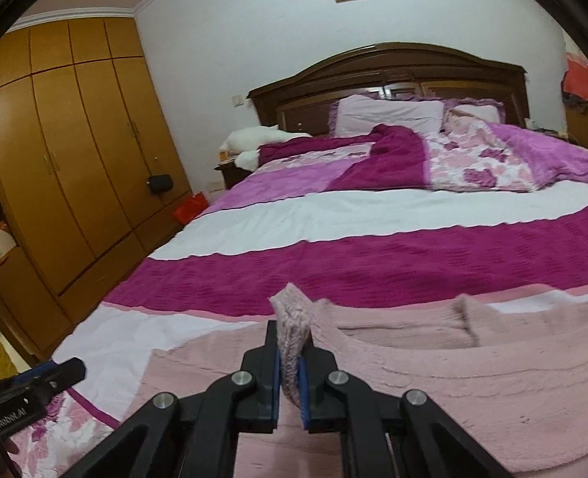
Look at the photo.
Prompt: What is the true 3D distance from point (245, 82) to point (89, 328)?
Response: 185.0 cm

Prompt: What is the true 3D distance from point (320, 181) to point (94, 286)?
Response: 154.4 cm

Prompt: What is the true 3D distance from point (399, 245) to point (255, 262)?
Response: 23.7 cm

